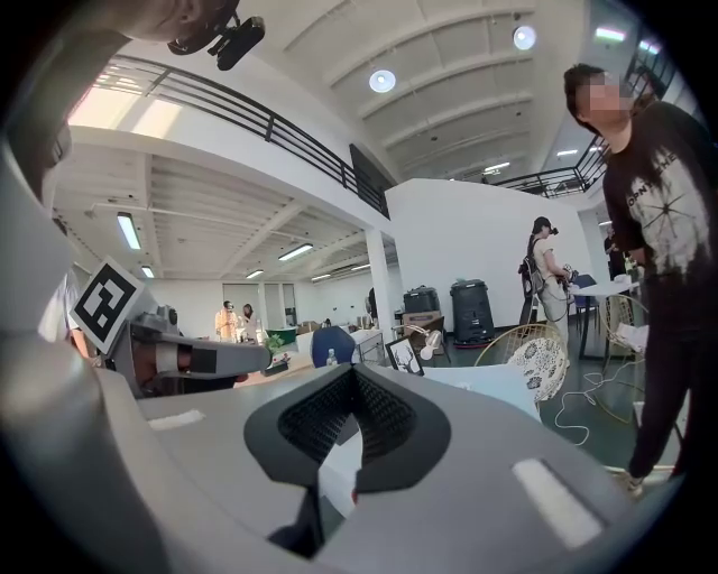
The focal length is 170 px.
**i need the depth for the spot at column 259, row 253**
Approximately 12.7 feet.

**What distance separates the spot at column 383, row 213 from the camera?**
Approximately 13.0 feet.

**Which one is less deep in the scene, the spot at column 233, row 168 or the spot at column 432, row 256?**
The spot at column 233, row 168.

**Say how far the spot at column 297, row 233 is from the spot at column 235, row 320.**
Approximately 7.8 feet.

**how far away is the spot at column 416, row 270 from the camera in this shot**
Approximately 11.1 feet.

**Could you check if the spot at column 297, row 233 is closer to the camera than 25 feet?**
Yes.

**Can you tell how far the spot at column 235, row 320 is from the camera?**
Approximately 10.7 feet.

